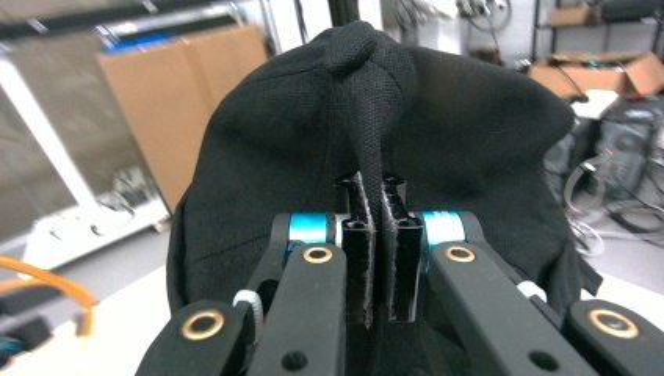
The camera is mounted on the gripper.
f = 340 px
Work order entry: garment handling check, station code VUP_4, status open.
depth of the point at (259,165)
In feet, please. 0.6
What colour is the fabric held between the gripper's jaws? Black
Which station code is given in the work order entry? The station code is VUP_4.
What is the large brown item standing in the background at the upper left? A cardboard box
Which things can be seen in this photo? A robot gripper, a piece of dark fabric, cardboard boxes, an orange cable and some other cables are in view.
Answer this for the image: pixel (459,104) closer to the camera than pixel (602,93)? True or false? true
